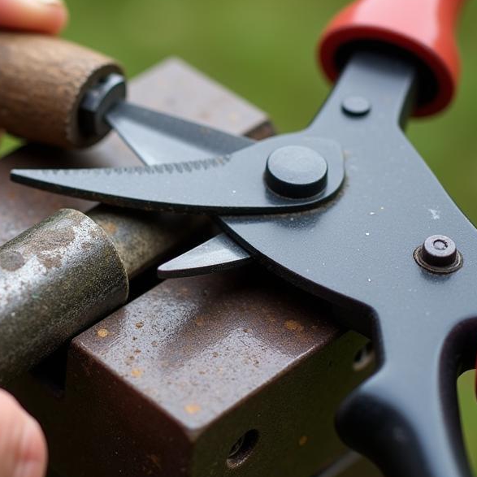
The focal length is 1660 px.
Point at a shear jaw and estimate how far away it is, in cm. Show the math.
Pixel: (213, 179)
Edge pixels: (13, 179), (343, 171)
Size in the image = √((343 − 13)² + (179 − 171)²) = 330 px
Actual size ≈ 7.9 cm
Depth = focal length × actual size / size in the image = 1660 × 7.9 / 330 = 39.7 cm
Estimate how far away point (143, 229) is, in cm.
39.8
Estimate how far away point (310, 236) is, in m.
0.384
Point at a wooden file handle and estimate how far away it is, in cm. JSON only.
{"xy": [6, 75], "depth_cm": 43.6}
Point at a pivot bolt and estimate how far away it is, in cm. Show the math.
Pixel: (297, 171)
Edge pixels: (265, 168), (327, 175)
Size in the image = √((327 − 265)² + (175 − 168)²) = 62 px
Actual size ≈ 1.5 cm
Depth = focal length × actual size / size in the image = 1660 × 1.5 / 62 = 40.2 cm
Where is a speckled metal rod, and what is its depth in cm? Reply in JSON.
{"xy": [7, 305], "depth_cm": 35.9}
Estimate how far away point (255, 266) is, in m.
0.394
